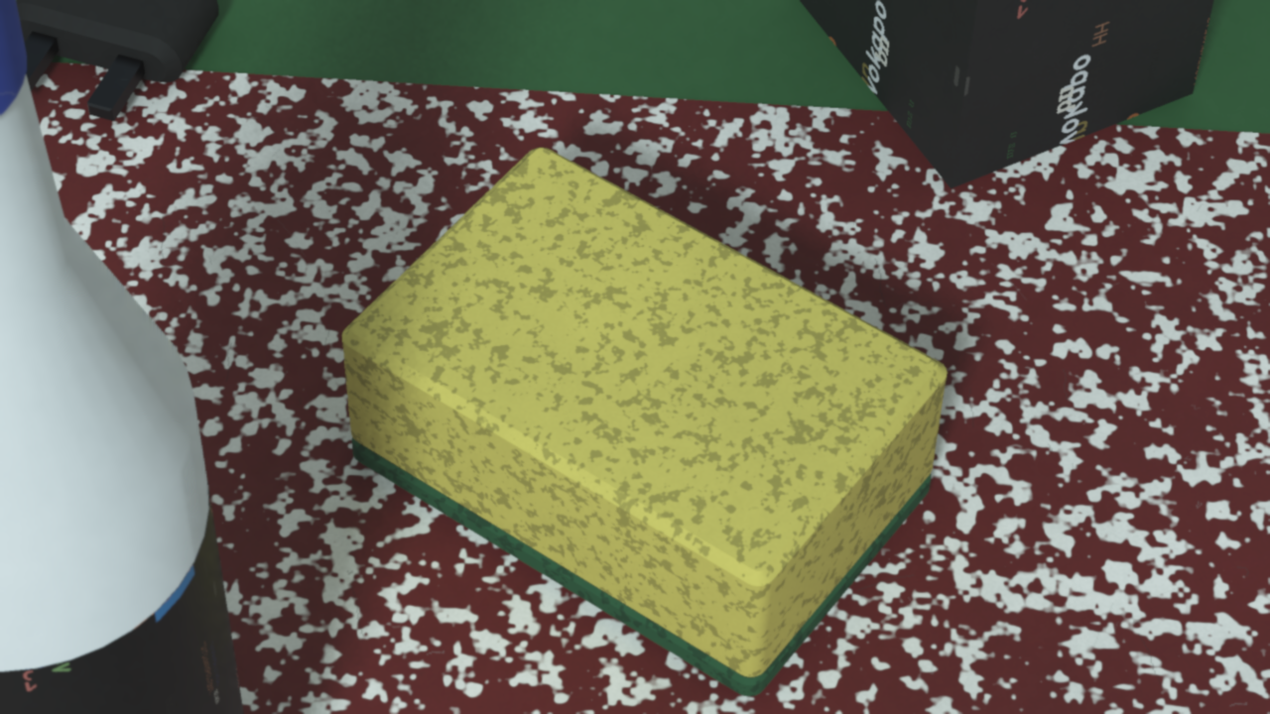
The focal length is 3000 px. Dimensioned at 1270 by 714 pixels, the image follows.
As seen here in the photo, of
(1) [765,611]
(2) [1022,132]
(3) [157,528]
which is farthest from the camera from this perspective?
(2) [1022,132]

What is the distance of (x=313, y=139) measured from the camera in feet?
2.26

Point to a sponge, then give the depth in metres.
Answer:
(644, 416), 0.586 metres

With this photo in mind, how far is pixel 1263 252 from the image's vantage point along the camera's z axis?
0.67m

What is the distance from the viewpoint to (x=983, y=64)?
2.142ft

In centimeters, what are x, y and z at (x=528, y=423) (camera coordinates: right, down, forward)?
(-2.1, 1.3, 58.5)

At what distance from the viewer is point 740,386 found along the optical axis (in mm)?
591

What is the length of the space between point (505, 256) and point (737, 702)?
0.10 meters

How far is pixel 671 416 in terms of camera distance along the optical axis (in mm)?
586

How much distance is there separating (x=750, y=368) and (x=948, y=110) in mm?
104

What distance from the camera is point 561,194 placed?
62.3cm

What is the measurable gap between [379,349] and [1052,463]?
145 millimetres

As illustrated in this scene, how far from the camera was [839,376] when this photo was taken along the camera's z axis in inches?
23.37

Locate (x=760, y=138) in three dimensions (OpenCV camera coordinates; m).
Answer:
(0.029, -0.050, 0.691)

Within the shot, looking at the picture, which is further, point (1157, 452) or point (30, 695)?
point (1157, 452)

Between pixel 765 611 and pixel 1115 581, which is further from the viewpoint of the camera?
pixel 1115 581

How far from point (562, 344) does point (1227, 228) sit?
0.17 meters

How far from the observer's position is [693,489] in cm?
57.5
